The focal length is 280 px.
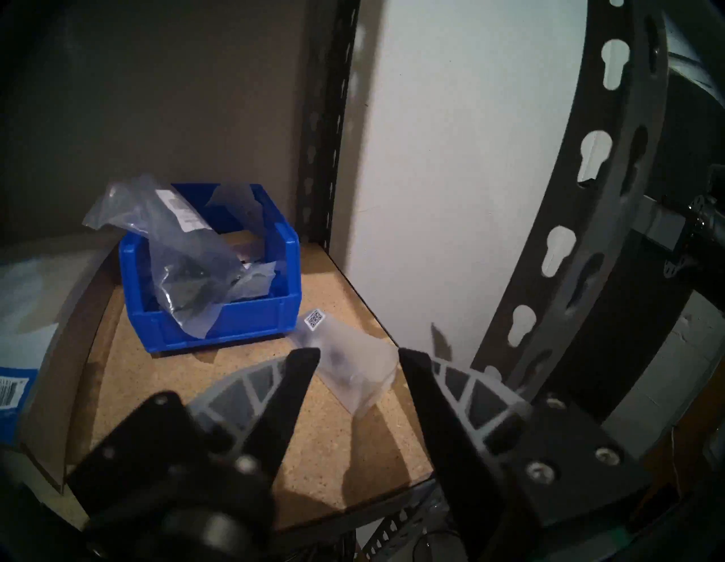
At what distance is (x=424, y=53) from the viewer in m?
0.328

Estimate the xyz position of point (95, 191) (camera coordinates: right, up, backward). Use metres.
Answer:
(-0.299, 0.099, -0.254)

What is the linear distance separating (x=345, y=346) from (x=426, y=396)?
3.66 inches

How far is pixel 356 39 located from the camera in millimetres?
291

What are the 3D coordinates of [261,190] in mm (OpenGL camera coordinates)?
(-107, 96, -289)

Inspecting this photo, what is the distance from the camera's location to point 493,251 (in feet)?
1.919

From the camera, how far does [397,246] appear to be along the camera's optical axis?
47.1cm

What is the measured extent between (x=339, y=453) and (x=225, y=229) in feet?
0.829

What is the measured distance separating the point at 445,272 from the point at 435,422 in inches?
19.47

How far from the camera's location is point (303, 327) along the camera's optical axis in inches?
7.71

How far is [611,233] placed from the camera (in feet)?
0.232

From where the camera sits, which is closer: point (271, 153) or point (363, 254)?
point (271, 153)

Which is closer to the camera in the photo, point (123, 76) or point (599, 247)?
point (599, 247)

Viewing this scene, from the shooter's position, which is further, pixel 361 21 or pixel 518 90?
pixel 518 90

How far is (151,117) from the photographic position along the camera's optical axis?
24.8 centimetres

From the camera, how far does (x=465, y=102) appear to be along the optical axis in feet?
1.274

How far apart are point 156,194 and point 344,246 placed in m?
0.302

